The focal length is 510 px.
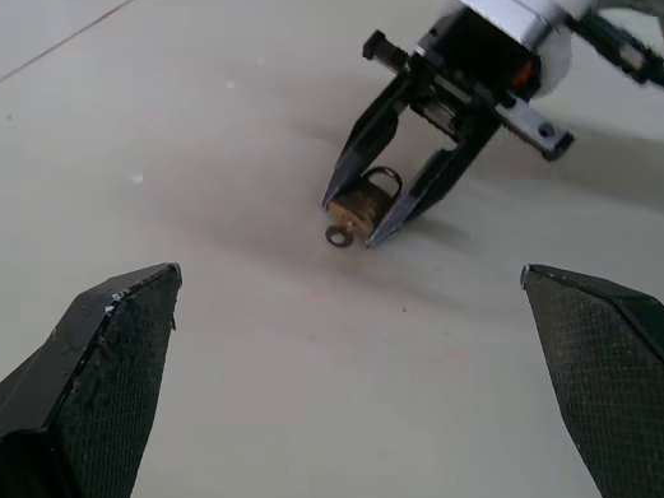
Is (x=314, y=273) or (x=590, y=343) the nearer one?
(x=590, y=343)

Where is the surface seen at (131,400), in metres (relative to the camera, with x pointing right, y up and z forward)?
(-0.030, -0.023, 0.074)

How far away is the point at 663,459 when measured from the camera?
6.6cm

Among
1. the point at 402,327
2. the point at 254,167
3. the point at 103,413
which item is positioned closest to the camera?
the point at 103,413

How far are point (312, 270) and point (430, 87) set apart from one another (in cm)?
9.5

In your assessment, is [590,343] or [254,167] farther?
[254,167]

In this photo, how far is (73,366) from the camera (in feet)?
0.20

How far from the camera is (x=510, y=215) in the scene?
250 millimetres

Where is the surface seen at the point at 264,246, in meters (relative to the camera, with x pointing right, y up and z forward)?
(-0.029, 0.001, 0.213)

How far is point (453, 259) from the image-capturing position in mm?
226

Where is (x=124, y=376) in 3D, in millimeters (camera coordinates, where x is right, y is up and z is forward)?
(-30, -19, 72)

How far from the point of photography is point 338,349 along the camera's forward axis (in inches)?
7.38

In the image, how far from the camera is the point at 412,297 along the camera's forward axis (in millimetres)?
209

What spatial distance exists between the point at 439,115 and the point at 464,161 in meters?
0.03

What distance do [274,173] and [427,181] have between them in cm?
7.3

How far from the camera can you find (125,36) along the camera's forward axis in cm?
30.4

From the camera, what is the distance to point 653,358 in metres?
0.07

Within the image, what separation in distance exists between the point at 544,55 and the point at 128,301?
18.3 cm

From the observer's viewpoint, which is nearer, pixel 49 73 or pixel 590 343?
pixel 590 343

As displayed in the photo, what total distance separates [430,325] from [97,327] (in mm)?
153

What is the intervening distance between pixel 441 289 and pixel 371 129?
7.6 centimetres

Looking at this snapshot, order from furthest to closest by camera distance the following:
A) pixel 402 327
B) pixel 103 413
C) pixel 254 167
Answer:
1. pixel 254 167
2. pixel 402 327
3. pixel 103 413

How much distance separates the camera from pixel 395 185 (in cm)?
24.8
